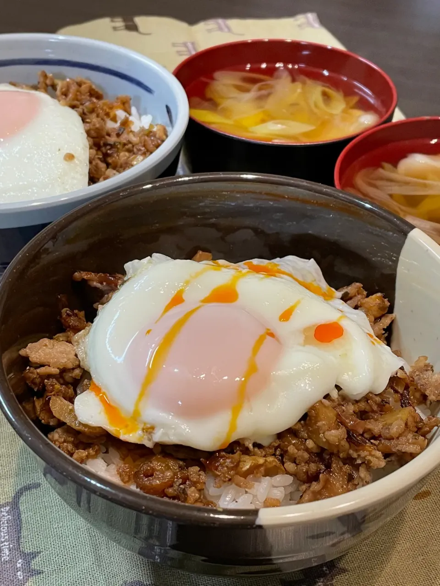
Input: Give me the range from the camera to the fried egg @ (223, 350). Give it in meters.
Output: 0.261
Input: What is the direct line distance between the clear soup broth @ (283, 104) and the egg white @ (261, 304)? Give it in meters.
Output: 0.171
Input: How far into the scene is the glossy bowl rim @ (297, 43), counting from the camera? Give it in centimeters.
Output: 43.1
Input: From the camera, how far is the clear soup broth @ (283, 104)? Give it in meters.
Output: 0.416
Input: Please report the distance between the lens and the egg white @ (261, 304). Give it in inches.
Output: 11.0
